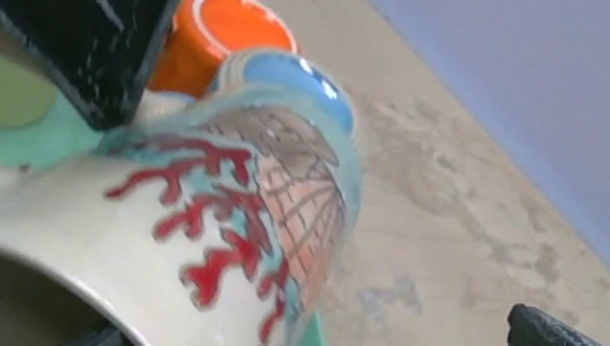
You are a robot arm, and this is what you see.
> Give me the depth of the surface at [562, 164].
664 mm
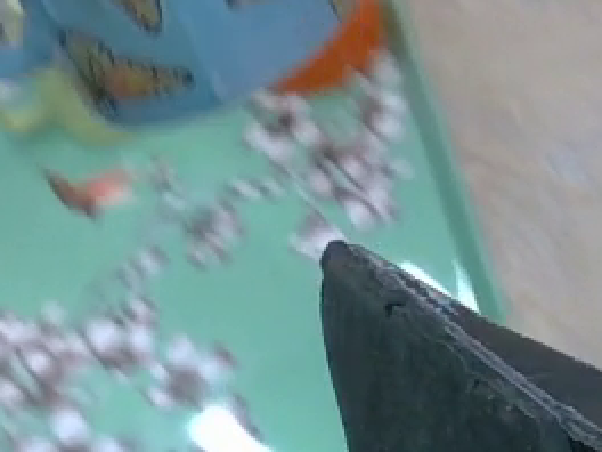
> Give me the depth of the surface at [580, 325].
523 mm
